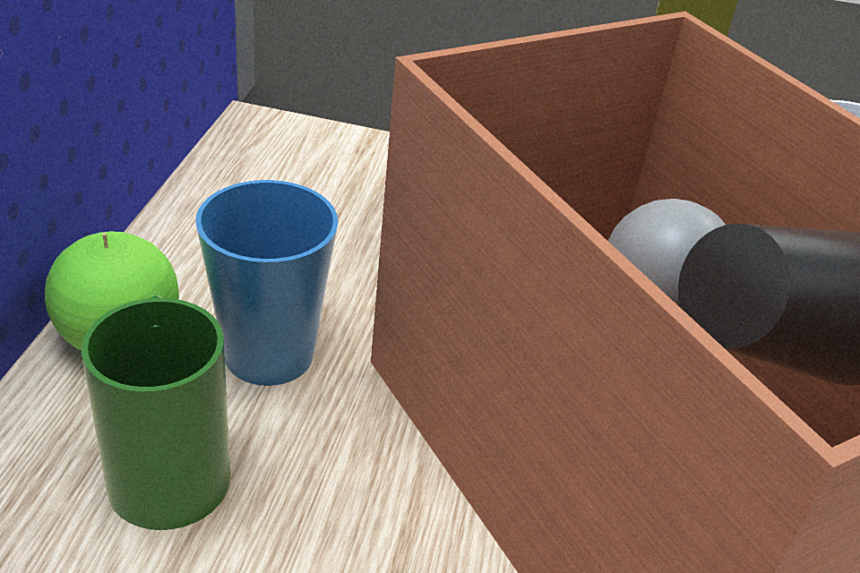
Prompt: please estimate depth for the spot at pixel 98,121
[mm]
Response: 645 mm

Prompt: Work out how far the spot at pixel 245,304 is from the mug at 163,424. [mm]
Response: 108 mm

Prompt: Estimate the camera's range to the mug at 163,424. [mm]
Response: 469 mm

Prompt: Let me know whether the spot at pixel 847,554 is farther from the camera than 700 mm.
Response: no

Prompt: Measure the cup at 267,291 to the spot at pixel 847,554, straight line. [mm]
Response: 326 mm

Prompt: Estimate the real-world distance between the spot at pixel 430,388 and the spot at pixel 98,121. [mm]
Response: 292 mm

